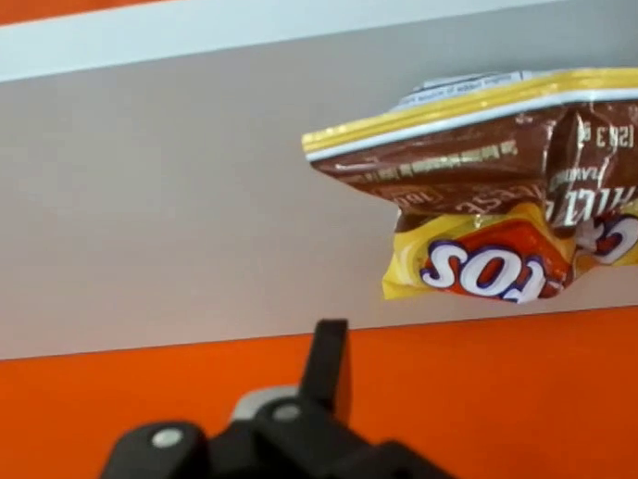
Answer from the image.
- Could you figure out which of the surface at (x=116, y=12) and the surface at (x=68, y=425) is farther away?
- The surface at (x=68, y=425).
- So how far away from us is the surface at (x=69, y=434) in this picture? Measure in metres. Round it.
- Around 0.38 metres.
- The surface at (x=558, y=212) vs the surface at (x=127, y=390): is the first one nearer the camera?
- Yes.
